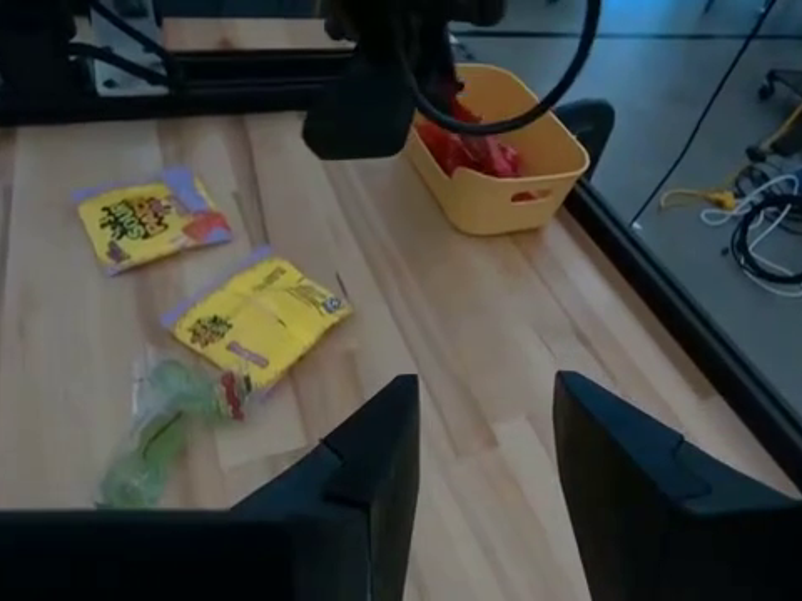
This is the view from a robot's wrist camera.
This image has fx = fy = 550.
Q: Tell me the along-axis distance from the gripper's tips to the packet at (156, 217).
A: 248 mm.
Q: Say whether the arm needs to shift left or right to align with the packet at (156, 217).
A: Left.
